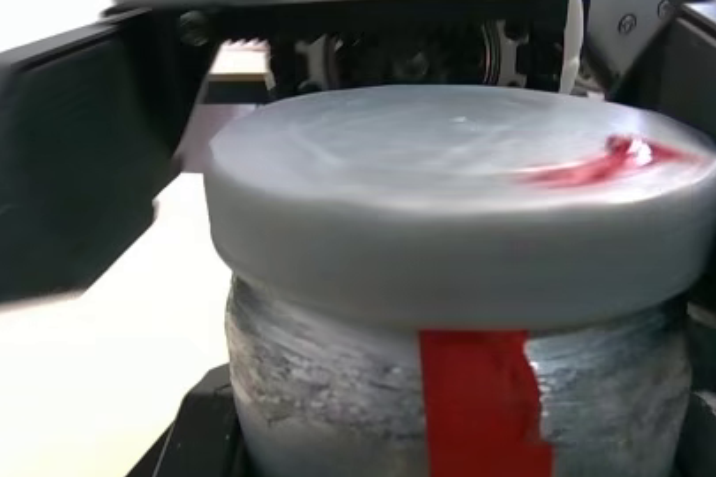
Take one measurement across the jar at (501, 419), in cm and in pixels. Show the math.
Actual size ~ 4.2 cm
Opposite edges: (241, 419), (681, 419)
Size in pixels = 681 - 241 = 440 px
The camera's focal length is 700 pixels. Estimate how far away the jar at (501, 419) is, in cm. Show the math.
Distance from the camera = focal length * actual size / size in pixels = 700 * 4.2 / 440 = 6.7 cm
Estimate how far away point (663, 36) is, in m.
0.09
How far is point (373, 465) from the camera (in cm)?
6.1
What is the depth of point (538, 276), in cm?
5.4
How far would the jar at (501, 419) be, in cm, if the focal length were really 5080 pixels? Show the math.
Distance from the camera = focal length * actual size / size in pixels = 5080 * 4.2 / 440 = 48.5 cm
